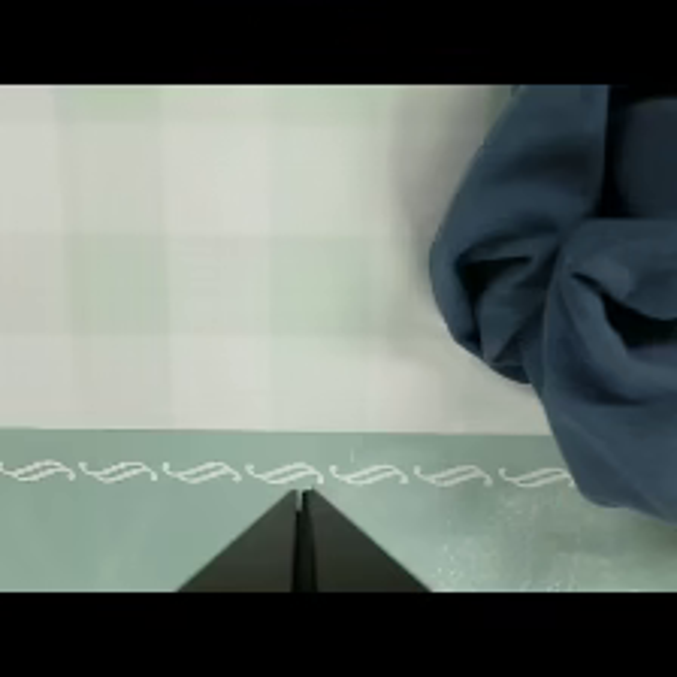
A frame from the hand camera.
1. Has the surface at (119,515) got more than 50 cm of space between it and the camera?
No.
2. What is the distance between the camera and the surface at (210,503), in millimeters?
311 mm.
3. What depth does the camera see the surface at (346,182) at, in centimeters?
27.3 cm.
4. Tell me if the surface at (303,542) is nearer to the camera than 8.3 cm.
No.
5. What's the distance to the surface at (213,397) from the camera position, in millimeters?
298 mm.
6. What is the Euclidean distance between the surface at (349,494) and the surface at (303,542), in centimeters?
13.3 cm.
